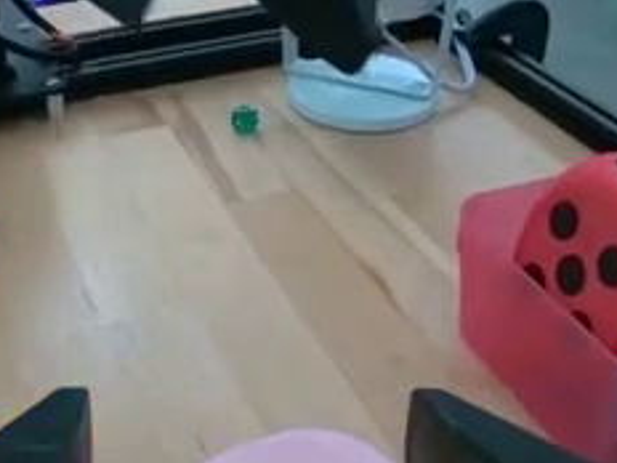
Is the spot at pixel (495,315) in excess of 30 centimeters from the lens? yes
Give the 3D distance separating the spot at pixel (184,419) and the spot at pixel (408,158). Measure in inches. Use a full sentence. The direct distance between the spot at pixel (184,419) and the spot at pixel (408,158) works out to 10.2 inches.
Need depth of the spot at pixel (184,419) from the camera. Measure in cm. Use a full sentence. The spot at pixel (184,419) lies at roughly 37.1 centimeters from the camera.
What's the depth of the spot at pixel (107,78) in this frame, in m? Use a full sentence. The range from the camera to the spot at pixel (107,78) is 0.616 meters.
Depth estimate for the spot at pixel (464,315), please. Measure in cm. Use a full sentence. The z-distance from the camera to the spot at pixel (464,315) is 41.4 centimeters.
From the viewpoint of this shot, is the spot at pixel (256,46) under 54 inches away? yes
